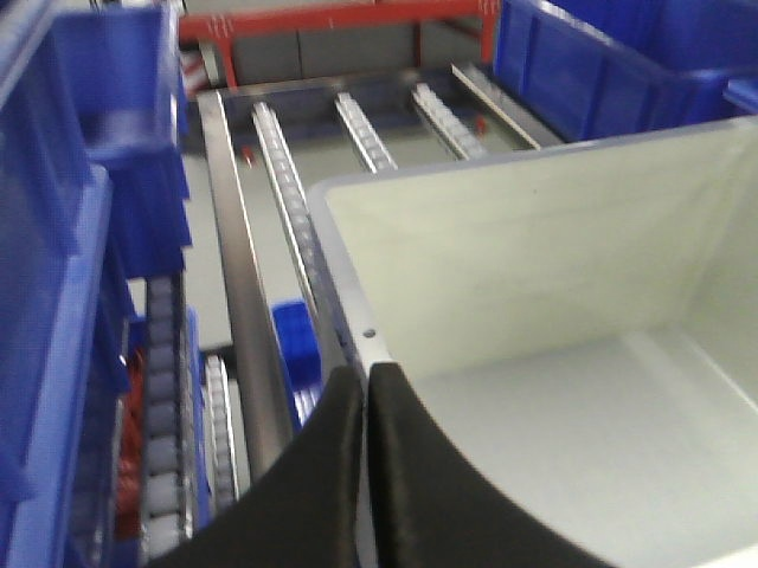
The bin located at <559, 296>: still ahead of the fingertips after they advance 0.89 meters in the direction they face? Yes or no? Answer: No.
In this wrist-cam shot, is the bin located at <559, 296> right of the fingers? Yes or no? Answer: Yes.
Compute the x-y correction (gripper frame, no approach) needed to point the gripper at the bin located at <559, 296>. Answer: Right: 0.175 meters, down: 0.148 meters.
